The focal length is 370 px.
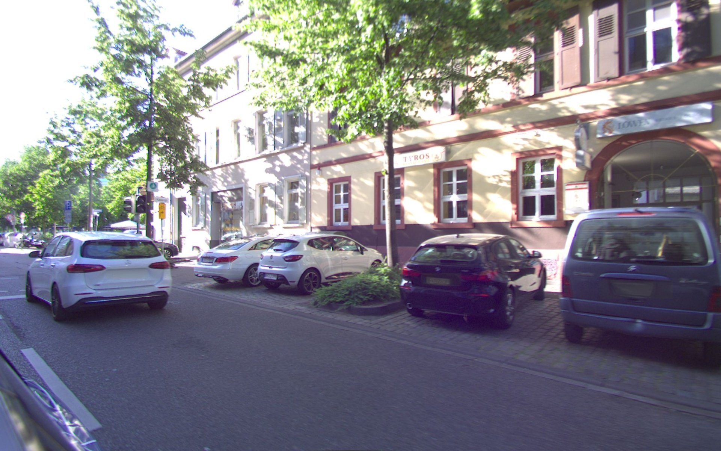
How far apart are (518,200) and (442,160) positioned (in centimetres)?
292

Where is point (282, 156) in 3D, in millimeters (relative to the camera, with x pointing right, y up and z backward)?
(-3743, 3419, -19353)

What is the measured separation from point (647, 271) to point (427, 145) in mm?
9868

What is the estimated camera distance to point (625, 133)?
31.9 feet

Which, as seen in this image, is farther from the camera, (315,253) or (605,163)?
(605,163)

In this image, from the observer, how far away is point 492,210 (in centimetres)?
1201

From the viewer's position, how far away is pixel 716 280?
13.1 ft

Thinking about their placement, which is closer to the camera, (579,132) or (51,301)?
(51,301)

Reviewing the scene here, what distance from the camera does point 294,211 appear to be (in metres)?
19.3

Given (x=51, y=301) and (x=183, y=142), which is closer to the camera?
(x=51, y=301)

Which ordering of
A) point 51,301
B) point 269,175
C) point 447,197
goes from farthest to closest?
point 269,175
point 447,197
point 51,301

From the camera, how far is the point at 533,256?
7.35 m

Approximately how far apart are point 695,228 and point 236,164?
21.3m

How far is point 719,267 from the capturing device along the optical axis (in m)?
3.92

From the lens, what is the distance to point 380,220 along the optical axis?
15169 millimetres

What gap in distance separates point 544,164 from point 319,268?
959 cm

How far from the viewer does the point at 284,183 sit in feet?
63.3

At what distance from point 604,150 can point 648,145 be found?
2.87 metres

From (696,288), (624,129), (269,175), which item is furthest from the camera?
(269,175)

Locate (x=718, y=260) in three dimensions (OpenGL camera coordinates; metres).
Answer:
(3.89, -0.37, -4.02)

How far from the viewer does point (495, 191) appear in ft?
39.3

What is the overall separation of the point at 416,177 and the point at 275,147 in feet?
29.2

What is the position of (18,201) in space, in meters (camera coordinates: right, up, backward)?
(-38.57, 2.53, -43.01)
